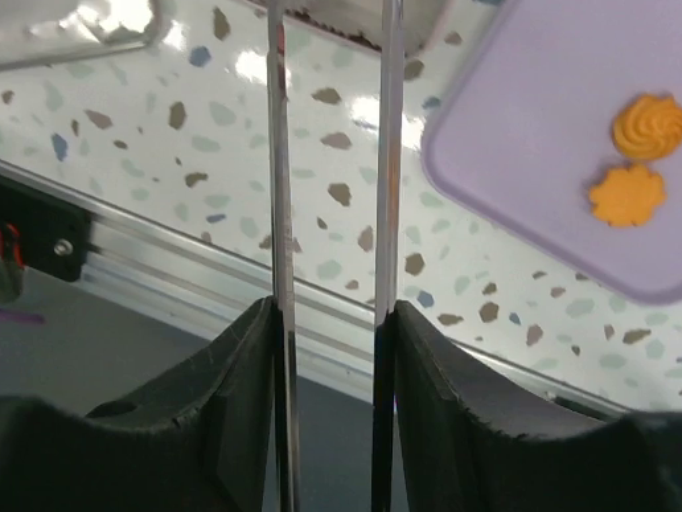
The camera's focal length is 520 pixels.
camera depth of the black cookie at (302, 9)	No black cookie visible.
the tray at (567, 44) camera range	0.307 m.
